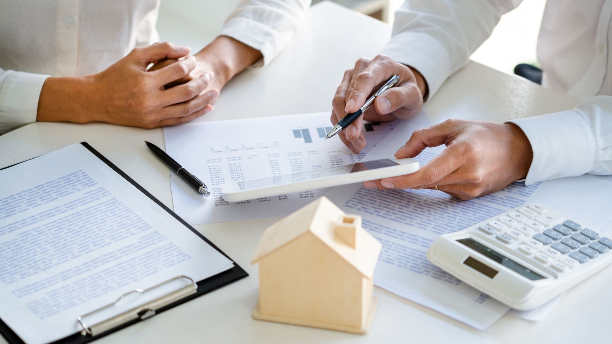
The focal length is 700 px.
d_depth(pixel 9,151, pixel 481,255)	166 millimeters
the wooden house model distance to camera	555 millimeters
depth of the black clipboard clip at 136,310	579 millimeters
